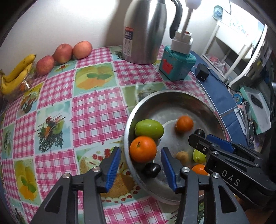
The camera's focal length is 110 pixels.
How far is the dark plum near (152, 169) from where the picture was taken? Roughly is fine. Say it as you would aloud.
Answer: One hundred sixty millimetres.
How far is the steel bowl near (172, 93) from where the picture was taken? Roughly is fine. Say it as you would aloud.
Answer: Two hundred twenty-three millimetres.
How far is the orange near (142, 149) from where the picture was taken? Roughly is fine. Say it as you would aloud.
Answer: One hundred forty-three millimetres.
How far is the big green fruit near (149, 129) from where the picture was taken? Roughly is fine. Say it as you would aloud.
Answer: One hundred seventy-five millimetres.
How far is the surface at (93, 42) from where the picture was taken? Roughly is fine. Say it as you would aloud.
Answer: Three hundred three millimetres.
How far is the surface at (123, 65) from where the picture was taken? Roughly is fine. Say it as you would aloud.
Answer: Two hundred eighty-eight millimetres.
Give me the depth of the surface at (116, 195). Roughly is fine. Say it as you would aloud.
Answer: One hundred forty-nine millimetres.
